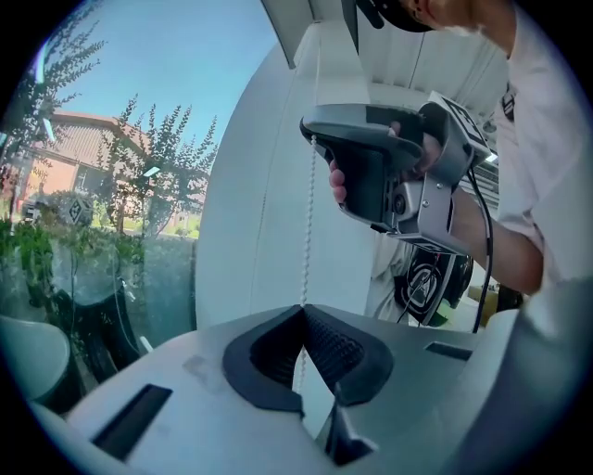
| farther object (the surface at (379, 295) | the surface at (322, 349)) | The surface at (379, 295). |
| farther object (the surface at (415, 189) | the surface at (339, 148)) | The surface at (339, 148). |
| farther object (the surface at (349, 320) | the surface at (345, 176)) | The surface at (345, 176). |
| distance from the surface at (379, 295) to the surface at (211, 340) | 25 inches. |
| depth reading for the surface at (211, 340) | 2 inches. |
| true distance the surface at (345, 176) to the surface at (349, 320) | 5 inches. |
